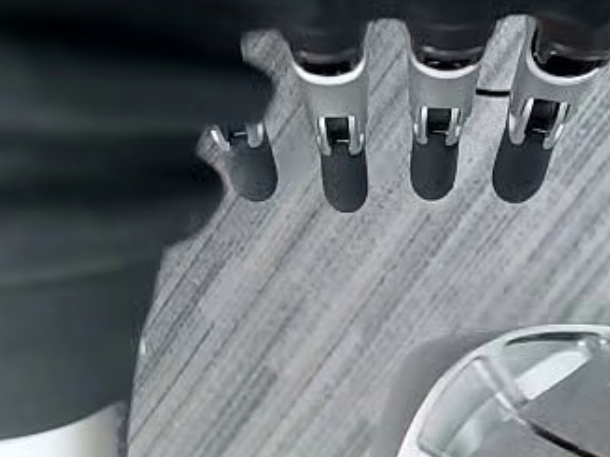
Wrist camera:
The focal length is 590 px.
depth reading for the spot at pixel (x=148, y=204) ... 60 mm
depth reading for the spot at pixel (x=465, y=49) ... 138 mm
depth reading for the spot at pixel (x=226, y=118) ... 70 mm
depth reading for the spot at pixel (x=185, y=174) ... 65 mm
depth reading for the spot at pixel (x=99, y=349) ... 64 mm
